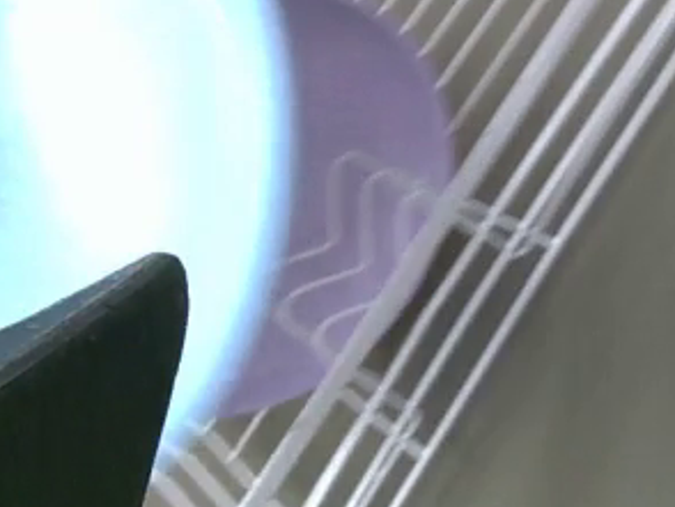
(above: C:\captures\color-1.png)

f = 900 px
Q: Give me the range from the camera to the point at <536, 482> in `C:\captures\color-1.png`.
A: It's about 15.1 inches away.
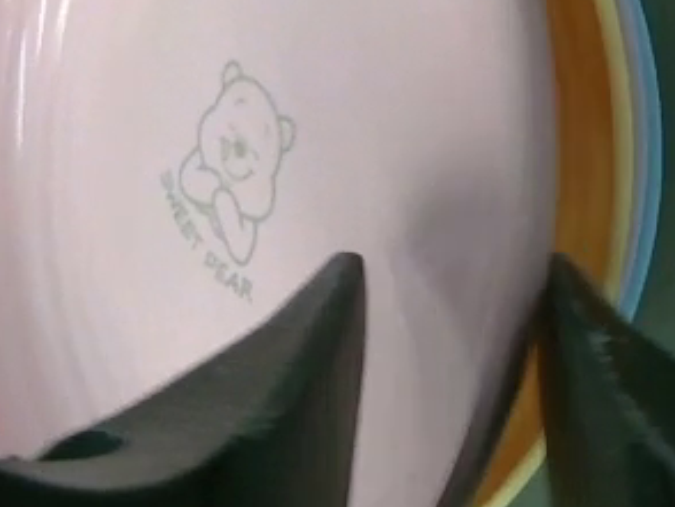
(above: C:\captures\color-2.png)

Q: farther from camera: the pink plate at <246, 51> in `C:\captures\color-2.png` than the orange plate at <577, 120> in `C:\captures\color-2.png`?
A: yep
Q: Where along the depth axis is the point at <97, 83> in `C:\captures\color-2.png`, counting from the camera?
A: About 8.8 inches from the camera.
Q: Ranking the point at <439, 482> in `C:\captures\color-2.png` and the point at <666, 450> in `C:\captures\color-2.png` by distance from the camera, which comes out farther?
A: Farther: the point at <439, 482> in `C:\captures\color-2.png`
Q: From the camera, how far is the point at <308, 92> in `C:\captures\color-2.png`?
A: 7.0 inches or so.
